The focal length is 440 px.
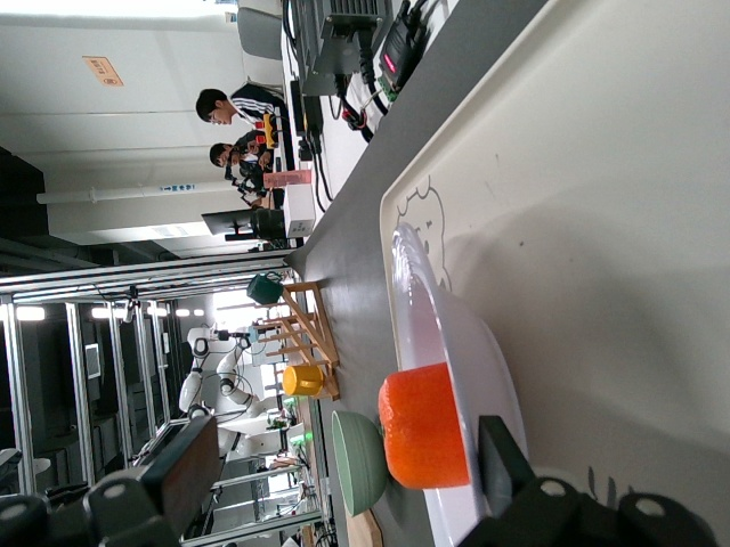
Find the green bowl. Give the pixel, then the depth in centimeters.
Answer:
(355, 460), 53.8 centimeters

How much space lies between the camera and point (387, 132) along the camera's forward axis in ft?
1.39

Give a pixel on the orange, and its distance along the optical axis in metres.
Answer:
(423, 427), 0.215 metres

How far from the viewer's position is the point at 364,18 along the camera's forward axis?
15.37 inches

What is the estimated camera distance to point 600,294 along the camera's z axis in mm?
170

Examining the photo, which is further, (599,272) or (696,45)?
(599,272)

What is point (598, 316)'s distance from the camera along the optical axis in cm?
17.2

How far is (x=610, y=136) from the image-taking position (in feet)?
0.51

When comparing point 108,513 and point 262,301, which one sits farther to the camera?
point 262,301

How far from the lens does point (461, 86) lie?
265 mm

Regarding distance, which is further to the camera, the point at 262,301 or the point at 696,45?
the point at 262,301

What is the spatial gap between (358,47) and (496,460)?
39.3 centimetres

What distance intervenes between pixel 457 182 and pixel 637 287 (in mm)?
142

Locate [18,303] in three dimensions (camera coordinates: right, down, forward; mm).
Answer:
(-1453, 120, 1815)

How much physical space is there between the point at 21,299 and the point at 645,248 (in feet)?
7.40

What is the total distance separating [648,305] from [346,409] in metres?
0.79

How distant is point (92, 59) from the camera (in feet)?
10.41

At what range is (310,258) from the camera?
118.9 cm

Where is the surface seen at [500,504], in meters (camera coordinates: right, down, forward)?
(0.036, 0.063, 0.120)
